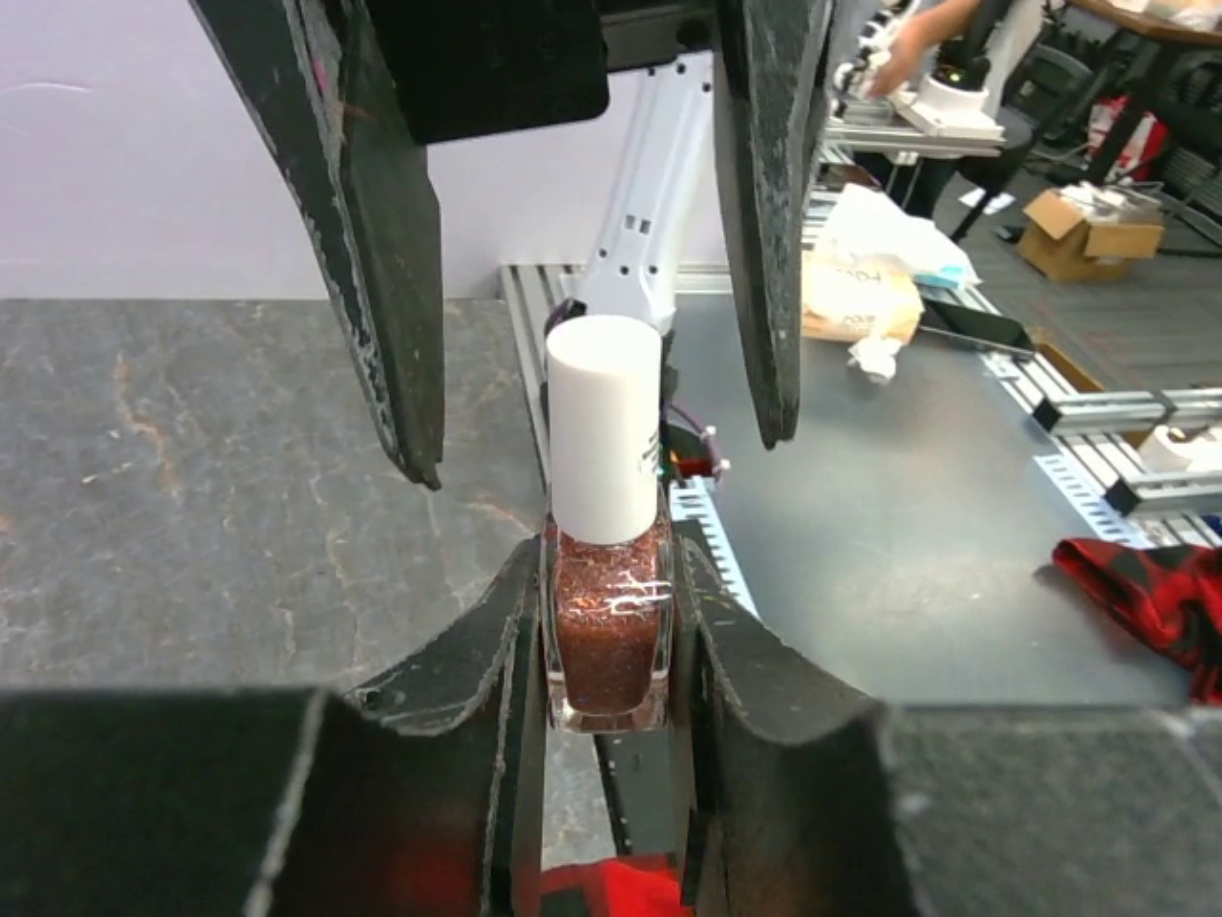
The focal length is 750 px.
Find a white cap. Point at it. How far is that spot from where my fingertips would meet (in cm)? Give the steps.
Where the fingertips would meet: pixel (613, 555), depth ≈ 14.9 cm
White cap: pixel (604, 358), depth ≈ 9.5 cm
Forward = object depth − fingertip depth = 9.5 − 14.9 = -5.4 cm
Right of the fingertips ≈ -0.1 cm
Down from the fingertips ≈ -3.2 cm
Distance = √(forward² + right² + down²) = √((-5.4)² + (-0.1)² + (-3.2)²) = 6.3 cm
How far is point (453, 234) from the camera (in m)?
0.770
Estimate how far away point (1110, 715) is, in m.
0.034
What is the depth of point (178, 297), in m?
0.733
